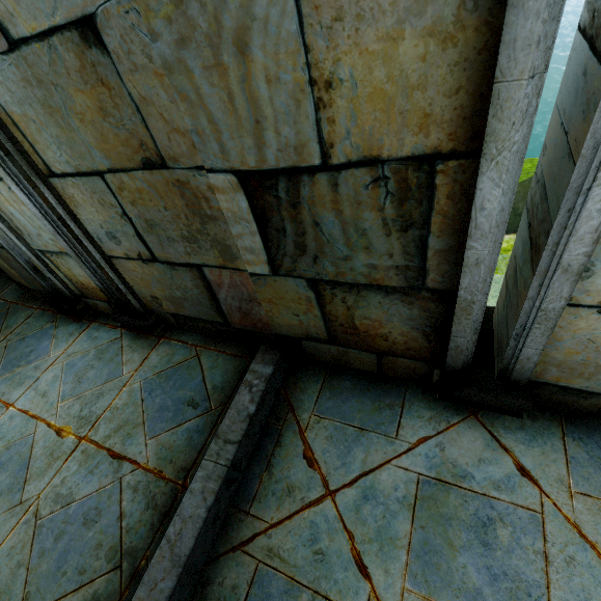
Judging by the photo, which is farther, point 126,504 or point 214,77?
point 126,504

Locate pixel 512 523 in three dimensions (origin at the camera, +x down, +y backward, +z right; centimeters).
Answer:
(105, -160, 99)

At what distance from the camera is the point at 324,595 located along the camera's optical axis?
5.10 ft

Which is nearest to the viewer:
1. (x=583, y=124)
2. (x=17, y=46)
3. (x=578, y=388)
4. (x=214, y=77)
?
(x=583, y=124)

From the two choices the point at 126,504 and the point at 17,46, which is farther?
the point at 126,504

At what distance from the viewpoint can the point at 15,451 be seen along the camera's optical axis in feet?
8.00

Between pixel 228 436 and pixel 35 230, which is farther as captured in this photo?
pixel 35 230

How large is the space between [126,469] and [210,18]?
246cm

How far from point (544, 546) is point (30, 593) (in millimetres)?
2610

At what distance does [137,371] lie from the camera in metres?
2.74

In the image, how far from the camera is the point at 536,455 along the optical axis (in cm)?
177

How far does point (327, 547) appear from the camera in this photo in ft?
5.49

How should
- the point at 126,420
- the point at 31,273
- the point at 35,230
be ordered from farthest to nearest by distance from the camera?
the point at 31,273 → the point at 35,230 → the point at 126,420

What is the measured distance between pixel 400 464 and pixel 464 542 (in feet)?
1.37

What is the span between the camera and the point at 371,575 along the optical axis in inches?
61.8

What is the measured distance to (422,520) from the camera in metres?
1.67

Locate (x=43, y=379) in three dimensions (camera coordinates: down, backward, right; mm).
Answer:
(695, -2896, -2276)

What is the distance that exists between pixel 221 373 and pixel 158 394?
0.51 m

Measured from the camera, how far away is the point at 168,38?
3.83 feet

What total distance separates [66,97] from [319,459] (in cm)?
228

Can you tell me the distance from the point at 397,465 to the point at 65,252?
9.49 ft

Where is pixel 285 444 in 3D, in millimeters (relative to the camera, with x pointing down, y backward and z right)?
(892, -2068, -92)

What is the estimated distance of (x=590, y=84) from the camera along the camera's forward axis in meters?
0.99
